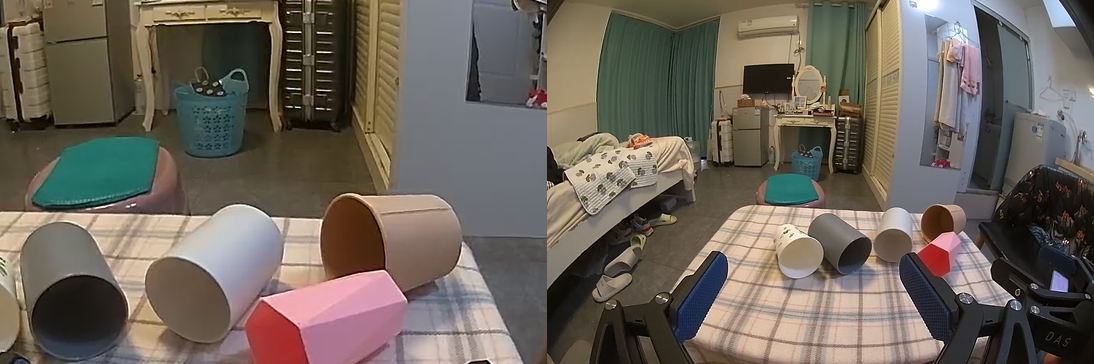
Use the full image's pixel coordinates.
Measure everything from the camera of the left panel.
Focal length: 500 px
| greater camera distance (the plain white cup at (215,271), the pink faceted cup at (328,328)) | The plain white cup. |
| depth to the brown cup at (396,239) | 340 millimetres. |
